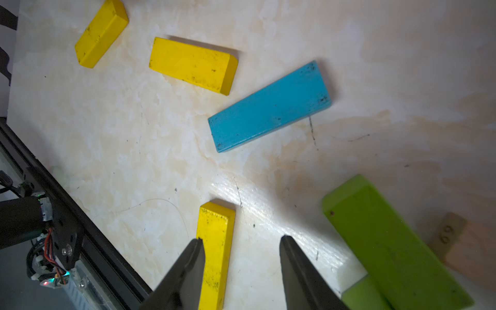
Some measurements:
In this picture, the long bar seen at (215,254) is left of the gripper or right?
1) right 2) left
2) left
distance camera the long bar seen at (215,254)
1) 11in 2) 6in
2) 6in
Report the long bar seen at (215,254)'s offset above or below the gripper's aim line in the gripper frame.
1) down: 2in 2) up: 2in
1) down: 2in
